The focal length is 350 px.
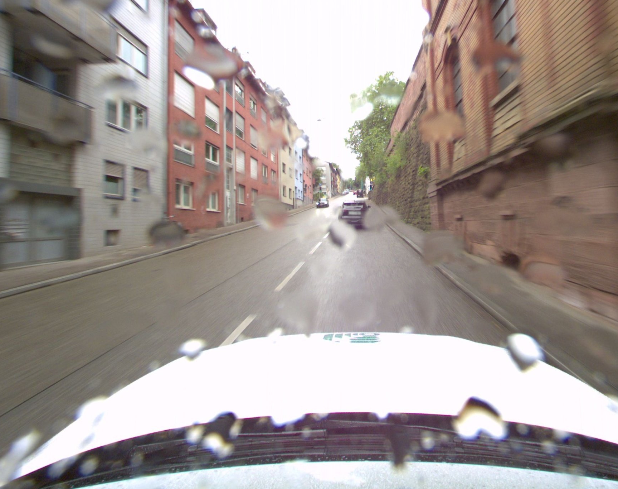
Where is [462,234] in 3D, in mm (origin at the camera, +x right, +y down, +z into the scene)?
(4372, -272, 9492)

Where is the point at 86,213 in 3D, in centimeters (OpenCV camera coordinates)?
(-731, -110, 1240)

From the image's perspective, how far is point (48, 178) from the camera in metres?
11.0

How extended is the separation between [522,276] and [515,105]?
3.24 meters

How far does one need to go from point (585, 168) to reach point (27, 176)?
1300 cm

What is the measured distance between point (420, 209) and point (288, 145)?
30.4 m

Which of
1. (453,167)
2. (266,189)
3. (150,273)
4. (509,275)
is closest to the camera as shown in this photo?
(509,275)

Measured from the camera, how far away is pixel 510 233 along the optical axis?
6343 millimetres

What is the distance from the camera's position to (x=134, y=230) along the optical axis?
14833mm

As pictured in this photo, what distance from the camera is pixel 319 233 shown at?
17.8 metres

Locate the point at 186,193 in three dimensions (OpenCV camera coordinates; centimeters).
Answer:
(-650, -277, 1934)

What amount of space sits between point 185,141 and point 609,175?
64.7 ft

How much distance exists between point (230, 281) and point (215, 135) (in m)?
17.6

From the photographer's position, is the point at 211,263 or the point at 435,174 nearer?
the point at 211,263

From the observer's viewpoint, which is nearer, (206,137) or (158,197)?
(158,197)

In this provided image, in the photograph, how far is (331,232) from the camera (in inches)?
698

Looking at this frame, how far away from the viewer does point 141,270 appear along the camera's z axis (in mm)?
10031

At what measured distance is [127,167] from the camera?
46.7 ft

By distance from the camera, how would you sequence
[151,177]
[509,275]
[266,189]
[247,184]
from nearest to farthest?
[509,275], [151,177], [247,184], [266,189]

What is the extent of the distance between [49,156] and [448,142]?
12140 mm

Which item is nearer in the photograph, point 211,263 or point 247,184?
point 211,263

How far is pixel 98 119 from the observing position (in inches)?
498

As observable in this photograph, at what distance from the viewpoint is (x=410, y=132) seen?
2480 centimetres
